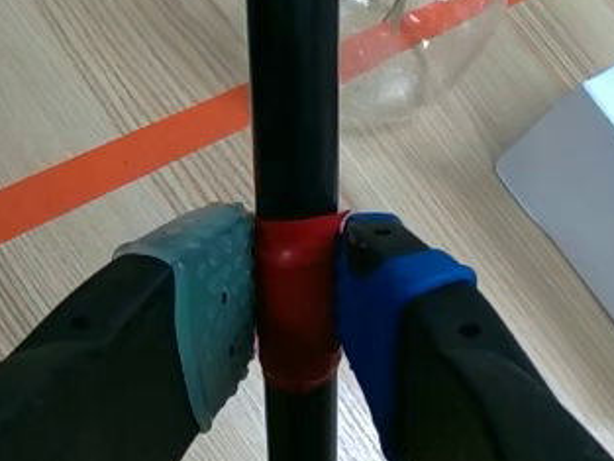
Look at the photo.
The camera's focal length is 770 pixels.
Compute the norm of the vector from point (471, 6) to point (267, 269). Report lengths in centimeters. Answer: 24.5 centimeters.
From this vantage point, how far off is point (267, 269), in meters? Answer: 0.117 meters.
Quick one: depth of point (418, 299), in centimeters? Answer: 9.1 centimeters.
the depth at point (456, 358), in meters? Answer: 0.080 meters.
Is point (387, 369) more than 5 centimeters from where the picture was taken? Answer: Yep.
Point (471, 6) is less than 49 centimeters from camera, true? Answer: Yep.
